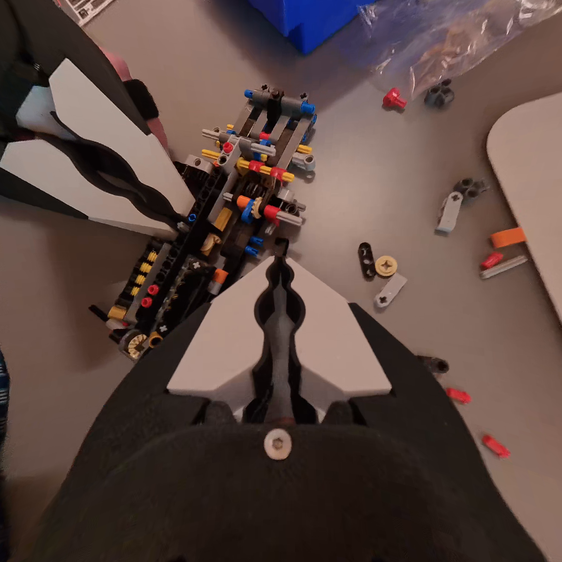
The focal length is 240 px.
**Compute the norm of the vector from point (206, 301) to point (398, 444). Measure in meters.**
0.124m.

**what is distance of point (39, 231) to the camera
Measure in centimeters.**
20.6cm.

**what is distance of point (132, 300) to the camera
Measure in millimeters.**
147mm.

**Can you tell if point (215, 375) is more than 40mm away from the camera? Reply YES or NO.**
YES.

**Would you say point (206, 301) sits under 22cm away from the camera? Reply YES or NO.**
YES.

